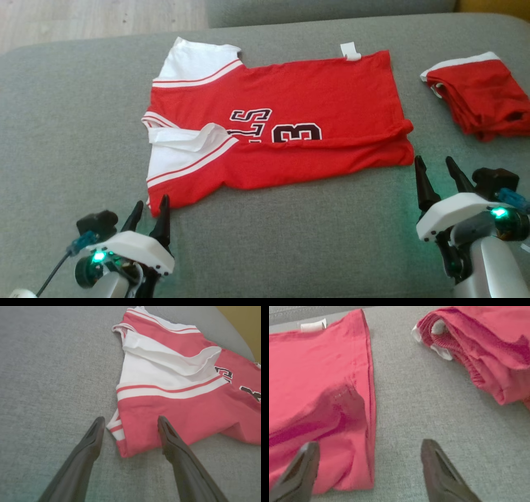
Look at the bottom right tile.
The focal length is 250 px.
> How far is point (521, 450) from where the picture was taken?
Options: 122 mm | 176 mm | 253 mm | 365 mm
176 mm
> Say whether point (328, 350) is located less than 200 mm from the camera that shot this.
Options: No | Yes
No
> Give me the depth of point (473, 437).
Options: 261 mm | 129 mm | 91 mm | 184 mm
184 mm
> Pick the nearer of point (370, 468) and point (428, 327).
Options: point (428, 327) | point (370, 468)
point (370, 468)
